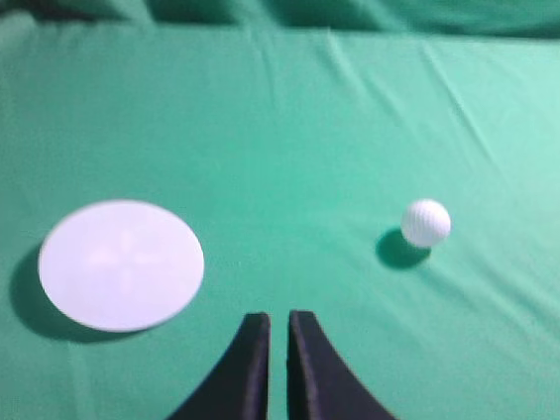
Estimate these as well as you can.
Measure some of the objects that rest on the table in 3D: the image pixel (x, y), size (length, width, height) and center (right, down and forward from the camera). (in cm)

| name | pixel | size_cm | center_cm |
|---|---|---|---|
| white ball | [425, 223] | [3.6, 3.2, 3.9] | [12.0, 1.8, 41.5] |

